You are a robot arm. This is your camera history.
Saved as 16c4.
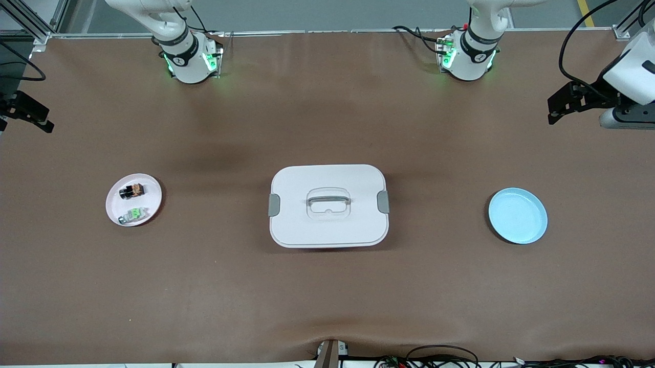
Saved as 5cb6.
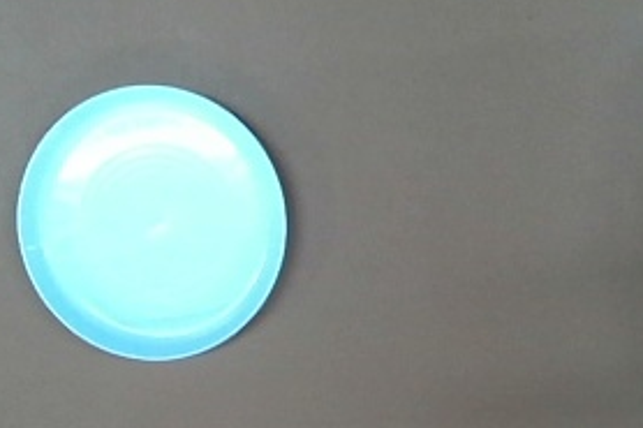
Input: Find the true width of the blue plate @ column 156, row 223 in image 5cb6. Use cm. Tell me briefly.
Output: 18.7 centimetres
